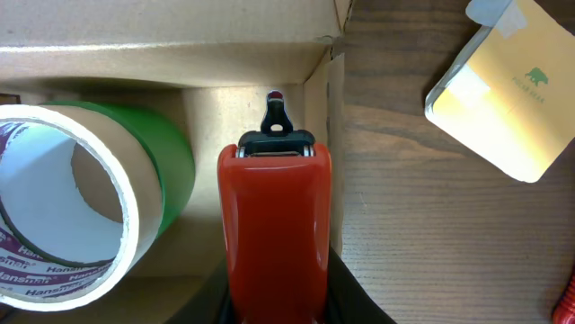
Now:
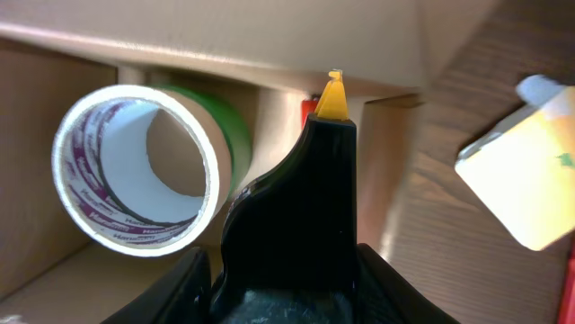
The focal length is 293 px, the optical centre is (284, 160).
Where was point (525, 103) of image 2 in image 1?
[478, 27]
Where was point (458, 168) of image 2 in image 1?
[428, 115]
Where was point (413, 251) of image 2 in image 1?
[406, 220]
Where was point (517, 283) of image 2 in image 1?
[524, 225]
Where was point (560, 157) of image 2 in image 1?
[531, 74]
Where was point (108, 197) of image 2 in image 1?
[22, 247]
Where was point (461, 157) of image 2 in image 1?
[428, 101]
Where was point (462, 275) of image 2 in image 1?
[465, 232]
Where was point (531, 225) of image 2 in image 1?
[521, 156]
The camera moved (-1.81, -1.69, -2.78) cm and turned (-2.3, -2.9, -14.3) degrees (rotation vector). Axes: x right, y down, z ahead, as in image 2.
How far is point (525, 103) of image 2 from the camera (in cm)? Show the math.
Match in image 1: (478, 27)
Lens distortion: small
With the camera's turn undone = (478, 27) rotated by (2.3, 2.9, 14.3) degrees = (534, 64)
Shift in y = 64 - 103 = -39 px
Pixels from centre = 64 - 160 = -96 px
Depth = (focal length * move down - pixels from centre * move ahead) / shift = (293 * (-1.69) - (-96) * (-2.78)) / (-39) = (-495.17 - 266.88) / (-39) = -762.05 / (-39) = 19.5 cm
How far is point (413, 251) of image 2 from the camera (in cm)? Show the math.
Match in image 1: (406, 220)
Lens distortion: small
With the camera's turn undone = (406, 220) rotated by (2.3, 2.9, 14.3) degrees = (405, 239)
Shift in y = 239 - 251 = -12 px
Pixels from centre = 239 - 160 = 79 px
Depth = (focal length * move down - pixels from centre * move ahead) / shift = (293 * (-1.69) - 79 * (-2.78)) / (-12) = (-495.17 - (-219.62)) / (-12) = -275.55 / (-12) = 23.0 cm
